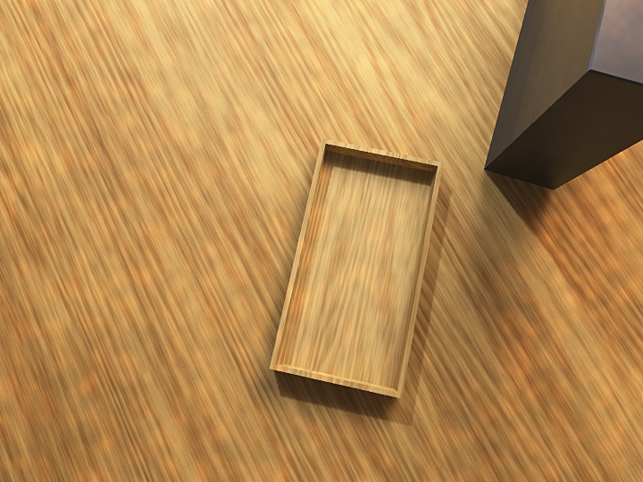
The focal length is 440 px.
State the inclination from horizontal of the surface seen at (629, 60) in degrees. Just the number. 0
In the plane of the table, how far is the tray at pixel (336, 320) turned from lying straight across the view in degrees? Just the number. 78
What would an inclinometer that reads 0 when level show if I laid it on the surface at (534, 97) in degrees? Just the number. 90
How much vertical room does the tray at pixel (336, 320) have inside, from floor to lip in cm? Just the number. 1.3
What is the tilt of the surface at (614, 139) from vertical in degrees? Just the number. 0
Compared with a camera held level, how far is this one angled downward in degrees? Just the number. 80
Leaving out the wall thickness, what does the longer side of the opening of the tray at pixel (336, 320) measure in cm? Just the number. 14.8
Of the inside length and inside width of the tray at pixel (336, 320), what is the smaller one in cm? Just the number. 7.7
